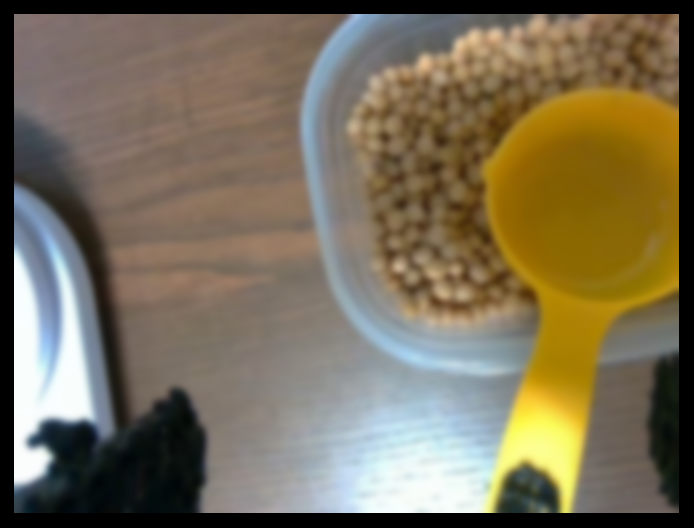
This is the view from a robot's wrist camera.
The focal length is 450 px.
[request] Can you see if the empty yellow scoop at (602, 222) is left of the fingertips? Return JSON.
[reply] {"answer": false}
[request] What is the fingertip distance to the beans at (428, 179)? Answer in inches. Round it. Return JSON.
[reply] {"answer_in": 4}
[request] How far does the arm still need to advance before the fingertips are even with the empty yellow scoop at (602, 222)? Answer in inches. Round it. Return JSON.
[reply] {"answer_in": 3}
